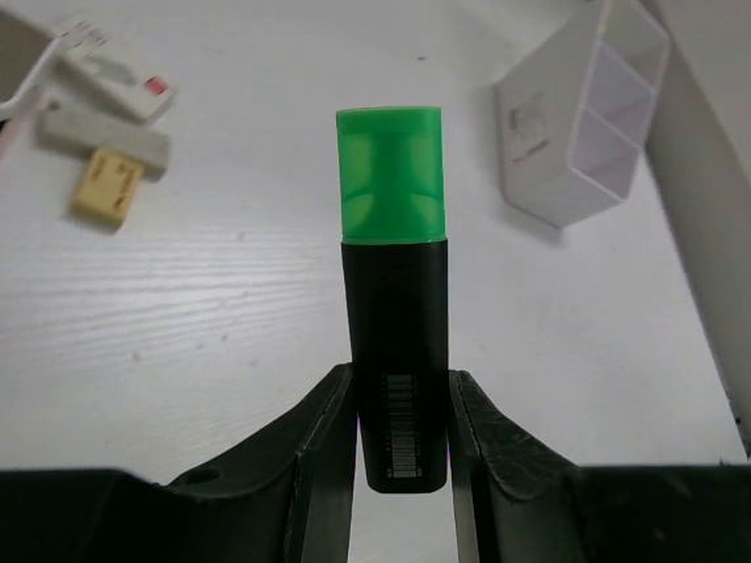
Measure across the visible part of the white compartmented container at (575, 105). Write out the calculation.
Physical size ≈ 14.9 cm
Edge pixels: (496, 87), (648, 127)
Size in the image = sqrt((648 - 496)^2 + (127 - 87)^2) = 157 px
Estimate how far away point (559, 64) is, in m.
0.443
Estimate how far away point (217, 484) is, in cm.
6.7
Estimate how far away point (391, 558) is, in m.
0.302
